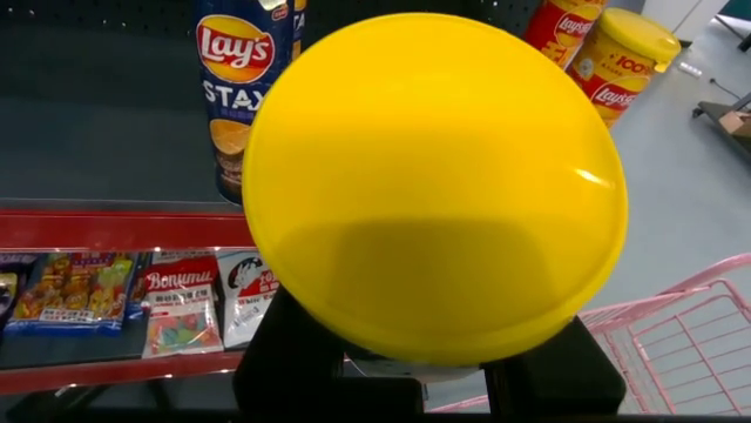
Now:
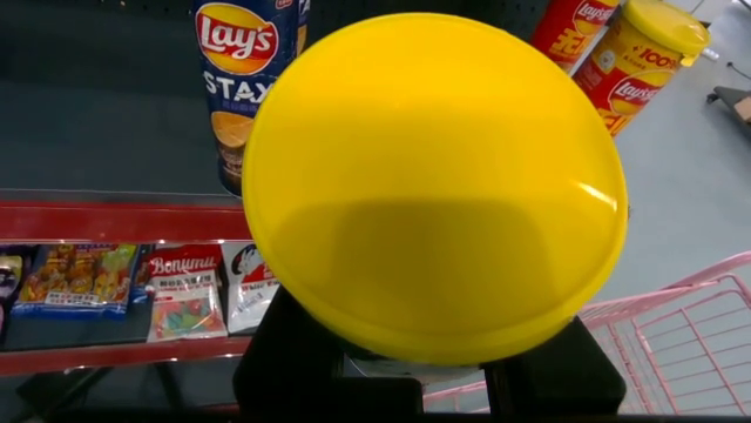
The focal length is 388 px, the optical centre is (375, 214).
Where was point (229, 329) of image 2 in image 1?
[225, 344]
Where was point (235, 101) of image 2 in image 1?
[233, 109]
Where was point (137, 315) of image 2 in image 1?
[133, 331]
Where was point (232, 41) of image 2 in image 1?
[231, 51]
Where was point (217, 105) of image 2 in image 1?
[216, 112]
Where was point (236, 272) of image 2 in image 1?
[232, 285]
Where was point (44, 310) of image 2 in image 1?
[38, 327]
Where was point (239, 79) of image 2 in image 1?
[238, 87]
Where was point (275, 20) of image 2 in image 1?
[271, 31]
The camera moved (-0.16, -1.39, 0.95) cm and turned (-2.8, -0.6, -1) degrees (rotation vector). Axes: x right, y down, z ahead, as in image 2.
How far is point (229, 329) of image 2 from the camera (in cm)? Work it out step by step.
Match in image 1: (225, 344)
Lens distortion: small
Corrected for the turn = (225, 344) rotated by (2.8, 0.6, 1) degrees = (230, 320)
Parallax in y = 320 - 329 = -9 px, too small to triangulate
Estimated depth ~ 69.9 cm
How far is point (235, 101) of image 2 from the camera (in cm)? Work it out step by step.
Match in image 1: (233, 109)
Lens distortion: small
Corrected for the turn = (233, 109) rotated by (2.8, 0.6, 1) degrees = (238, 86)
Parallax in y = 86 - 101 = -15 px
Pixels from centre = 86 - 214 = -128 px
Depth = (focal length * move down - pixels from centre * move ahead) / parallax = (388 * (-1.39) - (-128) * 0.95) / (-15) = (-539.32 - (-121.6)) / (-15) = -417.72 / (-15) = 27.8 cm
